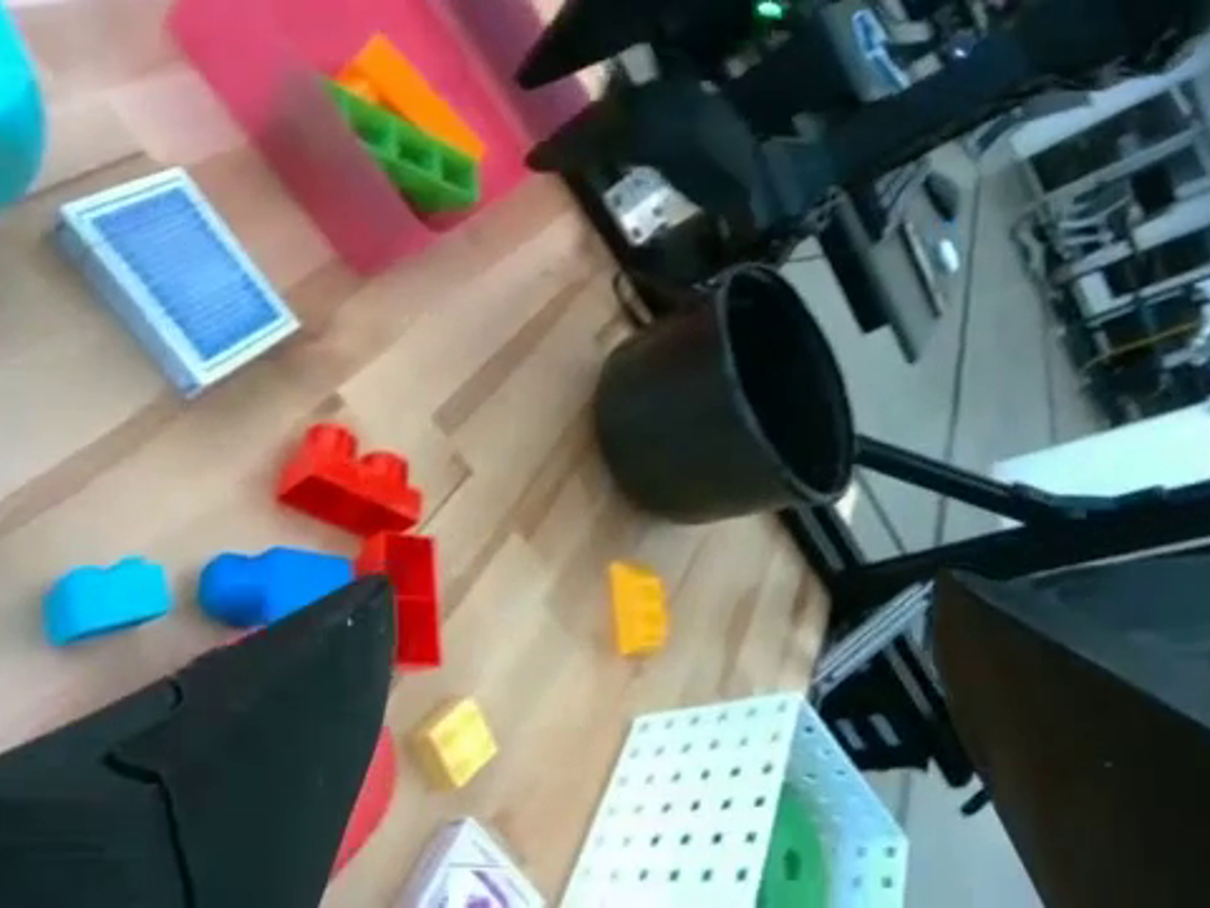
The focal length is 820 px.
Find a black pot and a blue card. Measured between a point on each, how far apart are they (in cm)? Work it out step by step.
Black pot: pixel (732, 402), depth ≈ 49.4 cm
Blue card: pixel (180, 278), depth ≈ 36.6 cm
Gap across the image ≈ 27.3 cm
Depth gap = 49.4 − 36.6 = 12.8 cm
Total distance = √(gap across the image² + depth gap²) = √(27.3² + 12.8²) = 30.2 cm
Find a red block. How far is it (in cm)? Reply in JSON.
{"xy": [346, 480], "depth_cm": 38.3}
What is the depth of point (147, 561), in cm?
30.6
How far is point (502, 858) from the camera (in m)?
0.401
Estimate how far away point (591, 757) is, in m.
0.494
